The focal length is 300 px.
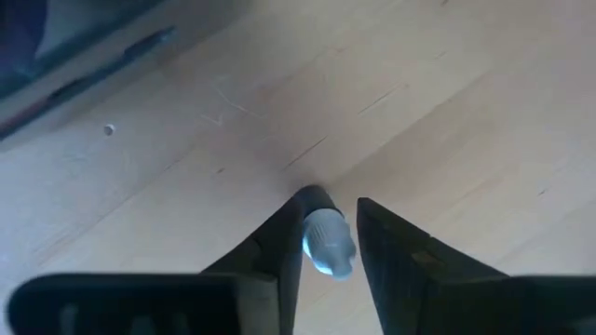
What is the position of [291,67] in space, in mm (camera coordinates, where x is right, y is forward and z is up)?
(-3, 118, 39)

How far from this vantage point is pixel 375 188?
13.8 centimetres

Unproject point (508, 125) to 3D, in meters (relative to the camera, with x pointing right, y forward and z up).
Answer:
(0.097, 0.139, 0.020)

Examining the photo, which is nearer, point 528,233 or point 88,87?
point 88,87

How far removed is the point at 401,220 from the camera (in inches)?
3.44

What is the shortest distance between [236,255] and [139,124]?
0.250 ft

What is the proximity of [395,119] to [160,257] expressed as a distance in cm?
11.8

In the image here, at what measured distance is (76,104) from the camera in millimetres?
110

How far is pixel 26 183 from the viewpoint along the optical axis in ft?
0.375

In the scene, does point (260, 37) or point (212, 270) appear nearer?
point (212, 270)

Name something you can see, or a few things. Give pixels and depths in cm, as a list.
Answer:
- small white-capped bottle (325, 239): 10.3 cm

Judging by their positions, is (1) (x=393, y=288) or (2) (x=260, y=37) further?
(2) (x=260, y=37)

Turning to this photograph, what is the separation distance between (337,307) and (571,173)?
0.136m

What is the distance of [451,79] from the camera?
0.422 ft

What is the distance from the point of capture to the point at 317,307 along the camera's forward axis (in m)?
0.151

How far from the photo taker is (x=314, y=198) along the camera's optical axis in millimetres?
127

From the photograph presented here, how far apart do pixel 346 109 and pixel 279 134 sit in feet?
0.097

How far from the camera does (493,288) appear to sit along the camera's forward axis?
43mm
